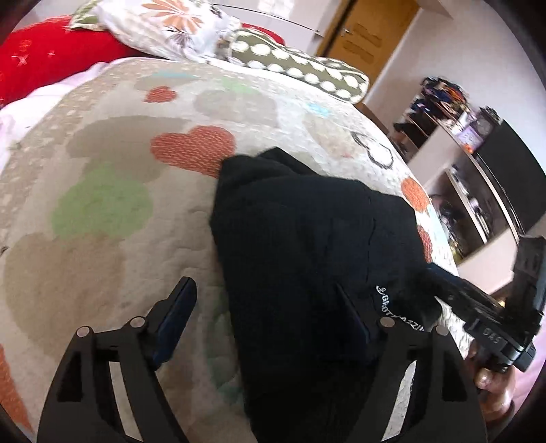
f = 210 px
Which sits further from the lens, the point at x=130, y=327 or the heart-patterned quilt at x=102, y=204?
the heart-patterned quilt at x=102, y=204
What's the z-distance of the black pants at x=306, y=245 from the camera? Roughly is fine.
4 in
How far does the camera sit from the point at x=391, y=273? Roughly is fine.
5 in
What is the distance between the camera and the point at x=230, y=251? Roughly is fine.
4 in
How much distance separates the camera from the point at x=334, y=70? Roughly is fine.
17 in
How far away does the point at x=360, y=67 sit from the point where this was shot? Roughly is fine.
78 in
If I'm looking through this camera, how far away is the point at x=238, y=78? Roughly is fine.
14 in
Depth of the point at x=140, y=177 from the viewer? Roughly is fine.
6 in
